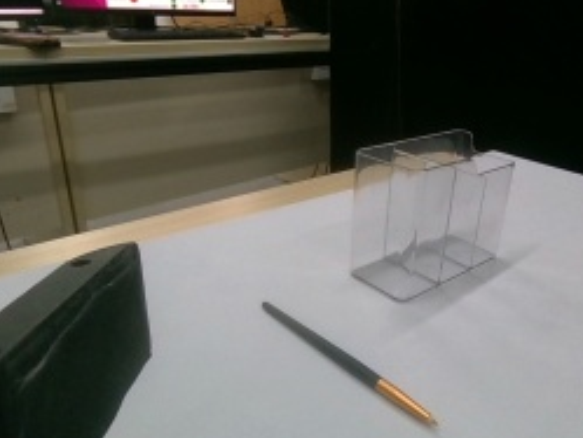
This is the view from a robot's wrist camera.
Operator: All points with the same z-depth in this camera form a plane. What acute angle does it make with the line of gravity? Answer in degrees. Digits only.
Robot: 24
